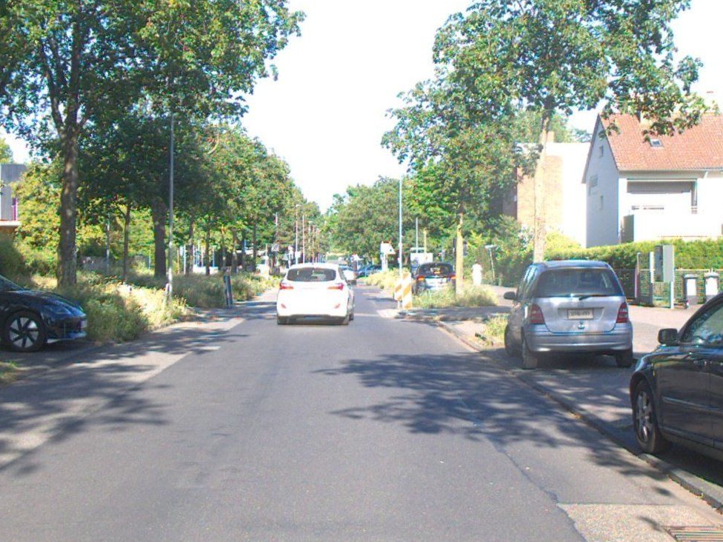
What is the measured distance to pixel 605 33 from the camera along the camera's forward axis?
74.8 feet

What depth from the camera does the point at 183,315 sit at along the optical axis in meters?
34.0

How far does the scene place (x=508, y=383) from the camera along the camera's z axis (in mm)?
15890

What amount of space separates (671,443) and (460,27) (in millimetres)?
14991

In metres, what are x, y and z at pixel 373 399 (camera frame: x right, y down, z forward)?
(0.14, 1.40, 13.66)

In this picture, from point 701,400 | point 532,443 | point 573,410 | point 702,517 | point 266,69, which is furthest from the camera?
point 266,69

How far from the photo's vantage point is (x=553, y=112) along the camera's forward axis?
24621mm

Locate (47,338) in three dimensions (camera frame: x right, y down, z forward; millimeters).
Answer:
(-5451, 1116, 20824)

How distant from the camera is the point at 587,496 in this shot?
8355 mm

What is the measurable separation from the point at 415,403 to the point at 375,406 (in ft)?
1.67

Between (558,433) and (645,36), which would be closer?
(558,433)

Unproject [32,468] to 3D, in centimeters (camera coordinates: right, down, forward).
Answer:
(-254, 145, 927)

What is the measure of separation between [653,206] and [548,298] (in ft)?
153

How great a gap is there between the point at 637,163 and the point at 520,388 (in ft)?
157

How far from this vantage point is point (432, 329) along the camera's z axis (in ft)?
91.8

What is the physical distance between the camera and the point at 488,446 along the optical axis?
10.5 meters

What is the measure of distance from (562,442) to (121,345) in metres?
14.1

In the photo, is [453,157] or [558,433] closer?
[558,433]

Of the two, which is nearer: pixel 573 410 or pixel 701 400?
pixel 701 400

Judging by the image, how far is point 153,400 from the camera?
43.9 ft

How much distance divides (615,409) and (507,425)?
1.59m

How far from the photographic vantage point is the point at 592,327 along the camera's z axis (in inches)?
702

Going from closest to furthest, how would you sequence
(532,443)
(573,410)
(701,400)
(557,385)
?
(701,400) → (532,443) → (573,410) → (557,385)
